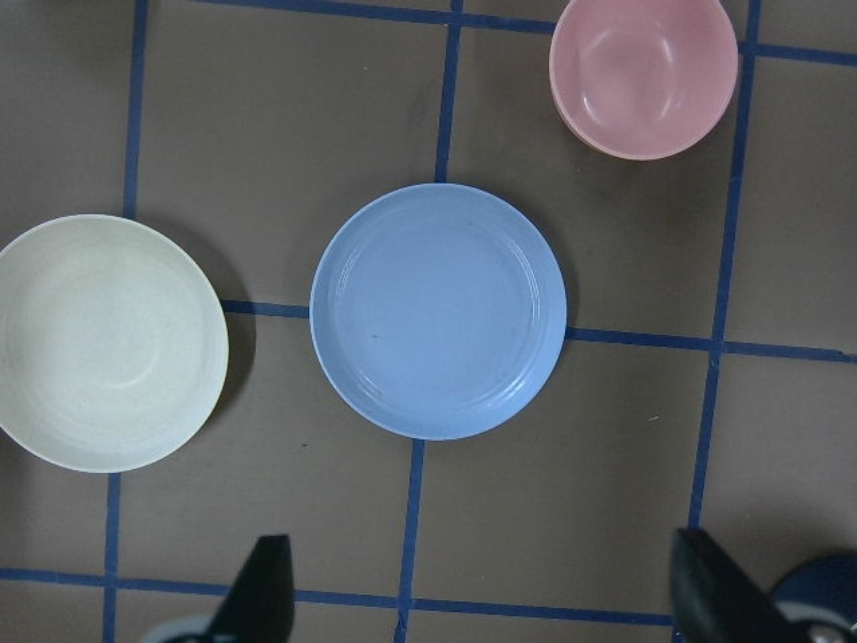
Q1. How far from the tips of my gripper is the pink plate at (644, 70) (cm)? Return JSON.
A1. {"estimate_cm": 44.3}

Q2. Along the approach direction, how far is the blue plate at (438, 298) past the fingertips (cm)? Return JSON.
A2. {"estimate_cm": 35.1}

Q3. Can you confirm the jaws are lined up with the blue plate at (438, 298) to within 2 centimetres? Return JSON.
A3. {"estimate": false}

